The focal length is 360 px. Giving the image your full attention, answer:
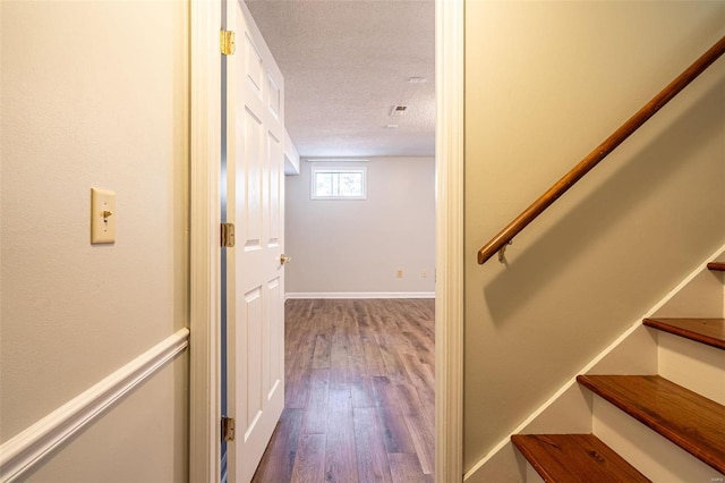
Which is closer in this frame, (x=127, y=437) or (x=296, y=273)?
(x=127, y=437)

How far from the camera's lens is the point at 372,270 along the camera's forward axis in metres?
6.18

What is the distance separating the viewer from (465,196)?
1.29 meters

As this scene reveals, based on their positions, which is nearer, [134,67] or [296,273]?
[134,67]

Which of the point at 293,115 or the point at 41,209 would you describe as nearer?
the point at 41,209

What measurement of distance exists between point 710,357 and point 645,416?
1.03ft

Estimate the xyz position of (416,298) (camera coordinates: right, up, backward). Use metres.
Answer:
(0.91, -0.97, -6.09)

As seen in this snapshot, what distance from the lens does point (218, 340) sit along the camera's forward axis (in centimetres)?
125

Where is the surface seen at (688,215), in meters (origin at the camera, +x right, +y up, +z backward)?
(1.19, 0.09, -1.32)

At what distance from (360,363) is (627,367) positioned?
207cm

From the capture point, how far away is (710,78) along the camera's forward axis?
1.31 meters

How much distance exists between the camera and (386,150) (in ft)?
18.5

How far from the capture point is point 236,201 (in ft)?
4.49

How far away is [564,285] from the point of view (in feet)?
4.30

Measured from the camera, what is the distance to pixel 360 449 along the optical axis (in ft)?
5.90

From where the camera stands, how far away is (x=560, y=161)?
4.29 ft

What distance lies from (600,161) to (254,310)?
4.91 ft

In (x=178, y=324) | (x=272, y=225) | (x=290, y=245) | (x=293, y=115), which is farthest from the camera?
(x=290, y=245)

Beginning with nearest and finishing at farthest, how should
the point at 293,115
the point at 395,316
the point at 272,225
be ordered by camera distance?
1. the point at 272,225
2. the point at 293,115
3. the point at 395,316

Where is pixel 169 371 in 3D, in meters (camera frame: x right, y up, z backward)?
(-0.59, -0.39, -1.09)

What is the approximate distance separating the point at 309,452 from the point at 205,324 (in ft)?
3.23

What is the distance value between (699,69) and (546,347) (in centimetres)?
106

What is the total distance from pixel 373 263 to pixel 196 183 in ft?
16.7
